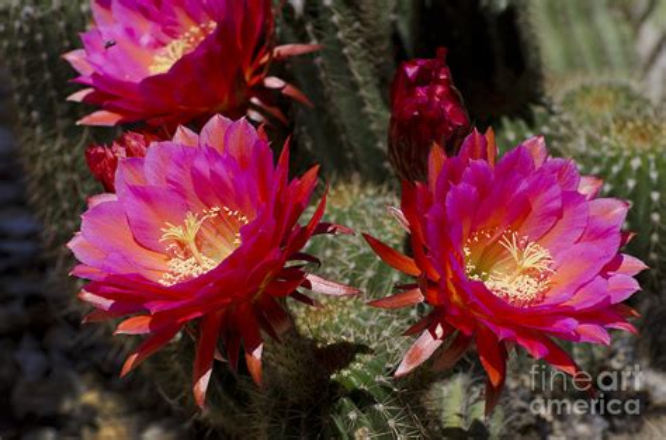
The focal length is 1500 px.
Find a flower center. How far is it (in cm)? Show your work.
Location: (200, 241)
Edge pixels: (160, 280), (239, 212)
Apparent size = √((239 − 160)² + (280 − 212)²) = 104 px
True size ≈ 5.0 cm
Distance = focal length × true size ÷ apparent size = 1500 × 5.0 ÷ 104 = 72.1 cm
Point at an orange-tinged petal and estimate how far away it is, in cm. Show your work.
Location: (392, 256)
Edge pixels: (363, 236), (418, 274)
Apparent size = √((418 − 363)² + (274 − 236)²) = 67 px
True size ≈ 3.1 cm
Distance = focal length × true size ÷ apparent size = 1500 × 3.1 ÷ 67 = 69.4 cm
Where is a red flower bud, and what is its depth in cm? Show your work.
Location: (425, 114)
Edge pixels: (413, 179), (439, 49)
Apparent size = √((439 − 413)² + (179 − 49)²) = 133 px
True size ≈ 6.6 cm
Distance = focal length × true size ÷ apparent size = 1500 × 6.6 ÷ 133 = 74.4 cm
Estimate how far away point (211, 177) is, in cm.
70.6
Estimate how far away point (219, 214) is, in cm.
72.0
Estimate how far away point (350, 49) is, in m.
0.998
